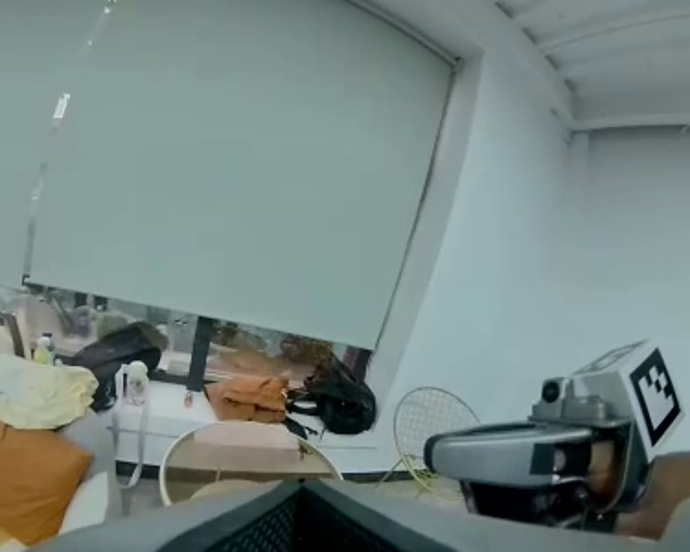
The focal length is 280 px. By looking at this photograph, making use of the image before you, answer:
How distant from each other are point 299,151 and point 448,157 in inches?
30.86

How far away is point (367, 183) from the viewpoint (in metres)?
1.397

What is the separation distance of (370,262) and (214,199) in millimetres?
794

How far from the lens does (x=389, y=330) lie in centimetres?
148.7

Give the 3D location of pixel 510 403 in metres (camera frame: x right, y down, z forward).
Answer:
(1.221, 0.854, 1.736)

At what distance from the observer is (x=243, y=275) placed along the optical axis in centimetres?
118.3

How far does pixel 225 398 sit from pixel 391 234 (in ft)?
3.777

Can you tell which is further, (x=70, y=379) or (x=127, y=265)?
(x=127, y=265)

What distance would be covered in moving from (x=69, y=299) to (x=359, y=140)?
1.800 metres

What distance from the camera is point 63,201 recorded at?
2.723 ft

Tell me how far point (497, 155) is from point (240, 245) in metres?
1.429

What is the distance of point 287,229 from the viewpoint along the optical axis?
125.1 centimetres

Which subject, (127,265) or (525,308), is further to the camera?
(525,308)

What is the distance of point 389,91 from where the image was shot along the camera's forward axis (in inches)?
55.42

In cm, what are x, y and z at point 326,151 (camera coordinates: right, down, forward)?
(-7.6, -58.3, 129.8)

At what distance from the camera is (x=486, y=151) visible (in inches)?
56.53

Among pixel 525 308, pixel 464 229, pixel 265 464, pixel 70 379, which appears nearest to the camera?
pixel 70 379

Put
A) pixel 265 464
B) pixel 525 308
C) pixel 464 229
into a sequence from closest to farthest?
pixel 265 464 < pixel 464 229 < pixel 525 308

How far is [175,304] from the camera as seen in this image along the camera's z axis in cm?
106.3

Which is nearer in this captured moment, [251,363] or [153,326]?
[153,326]

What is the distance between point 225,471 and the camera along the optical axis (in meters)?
0.877

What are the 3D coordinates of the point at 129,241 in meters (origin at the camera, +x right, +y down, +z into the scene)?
(-0.871, -0.182, 0.967)

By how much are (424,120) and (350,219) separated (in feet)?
2.427
